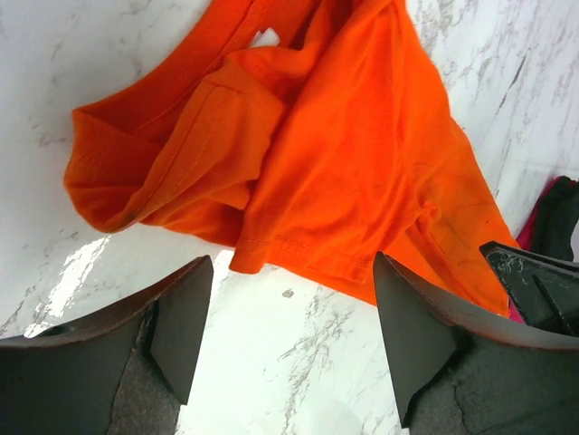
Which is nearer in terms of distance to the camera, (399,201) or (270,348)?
(270,348)

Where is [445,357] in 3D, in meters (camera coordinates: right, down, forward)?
(0.033, 0.030, 0.077)

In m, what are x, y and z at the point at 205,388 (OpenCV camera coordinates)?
(-0.058, 0.111, 0.231)

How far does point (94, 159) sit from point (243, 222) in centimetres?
7.5

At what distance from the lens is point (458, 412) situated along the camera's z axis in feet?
0.239

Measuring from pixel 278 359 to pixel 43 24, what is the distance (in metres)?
0.243

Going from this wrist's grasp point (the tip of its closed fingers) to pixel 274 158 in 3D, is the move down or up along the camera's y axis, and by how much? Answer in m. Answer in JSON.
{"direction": "up", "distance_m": 0.050}

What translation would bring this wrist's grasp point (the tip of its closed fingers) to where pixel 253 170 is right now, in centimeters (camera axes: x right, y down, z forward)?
(-1.8, -4.2, 2.5)

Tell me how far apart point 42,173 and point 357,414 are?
1.243ft

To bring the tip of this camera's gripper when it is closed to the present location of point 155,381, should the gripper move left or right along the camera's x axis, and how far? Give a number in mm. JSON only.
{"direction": "left", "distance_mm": 34}

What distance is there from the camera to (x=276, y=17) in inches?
7.26

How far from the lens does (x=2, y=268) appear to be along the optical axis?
5.60 inches

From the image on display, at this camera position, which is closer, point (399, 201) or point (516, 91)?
point (399, 201)

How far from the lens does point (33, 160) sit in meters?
0.139

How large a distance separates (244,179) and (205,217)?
3.2cm

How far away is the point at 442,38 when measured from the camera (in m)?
0.299

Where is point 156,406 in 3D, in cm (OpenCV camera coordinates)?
(-3.6, 4.9, 9.2)

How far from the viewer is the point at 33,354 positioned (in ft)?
0.161

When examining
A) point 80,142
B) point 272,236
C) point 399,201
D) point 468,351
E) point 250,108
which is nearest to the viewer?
point 468,351

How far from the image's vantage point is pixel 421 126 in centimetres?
28.4

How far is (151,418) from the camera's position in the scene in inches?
3.47

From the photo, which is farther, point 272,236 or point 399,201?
point 399,201

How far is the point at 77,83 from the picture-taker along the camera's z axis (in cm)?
14.2

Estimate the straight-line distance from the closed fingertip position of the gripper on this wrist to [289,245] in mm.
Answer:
72

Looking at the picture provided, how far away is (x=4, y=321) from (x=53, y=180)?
63mm

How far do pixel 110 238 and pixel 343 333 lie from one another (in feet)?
0.734

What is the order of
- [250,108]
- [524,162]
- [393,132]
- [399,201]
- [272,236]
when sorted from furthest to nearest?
[524,162]
[399,201]
[393,132]
[272,236]
[250,108]
